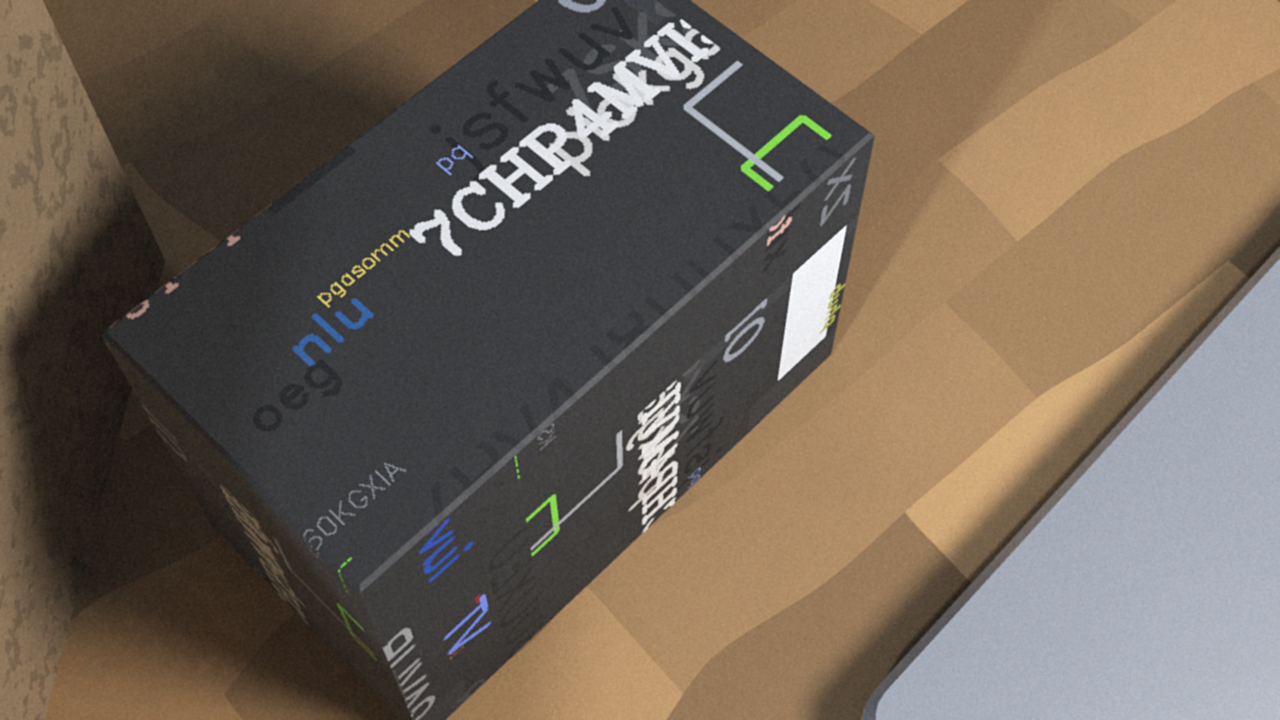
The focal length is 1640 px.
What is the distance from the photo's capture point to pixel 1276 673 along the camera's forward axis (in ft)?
1.018

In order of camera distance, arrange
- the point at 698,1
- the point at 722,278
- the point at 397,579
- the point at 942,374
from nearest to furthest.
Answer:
the point at 397,579, the point at 722,278, the point at 942,374, the point at 698,1

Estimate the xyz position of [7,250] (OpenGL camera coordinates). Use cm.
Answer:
(-11.1, 1.9, -28.8)

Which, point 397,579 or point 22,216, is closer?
point 397,579

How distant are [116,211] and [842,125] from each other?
0.502ft

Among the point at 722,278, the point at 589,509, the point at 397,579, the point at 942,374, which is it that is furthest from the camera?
the point at 942,374

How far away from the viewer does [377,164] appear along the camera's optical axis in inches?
11.24

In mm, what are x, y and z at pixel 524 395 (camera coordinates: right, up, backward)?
(-19, -6, -263)

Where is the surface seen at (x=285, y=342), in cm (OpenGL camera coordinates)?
(-5.8, 0.3, -26.8)

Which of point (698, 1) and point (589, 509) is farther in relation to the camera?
point (698, 1)

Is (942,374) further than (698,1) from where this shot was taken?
No

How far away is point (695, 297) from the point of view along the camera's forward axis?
27.4 cm

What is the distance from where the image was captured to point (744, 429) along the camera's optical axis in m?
0.344

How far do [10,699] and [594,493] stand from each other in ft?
0.376

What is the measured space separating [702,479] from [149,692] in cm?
11.9

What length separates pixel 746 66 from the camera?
11.64 inches

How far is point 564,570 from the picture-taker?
314mm

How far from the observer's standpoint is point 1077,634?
1.031 ft

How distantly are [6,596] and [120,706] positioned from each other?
0.119 ft

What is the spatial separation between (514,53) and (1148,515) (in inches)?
6.07

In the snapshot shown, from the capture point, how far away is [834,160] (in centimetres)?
28.5

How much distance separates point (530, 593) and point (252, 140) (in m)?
0.144

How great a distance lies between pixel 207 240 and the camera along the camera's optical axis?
37.4 cm
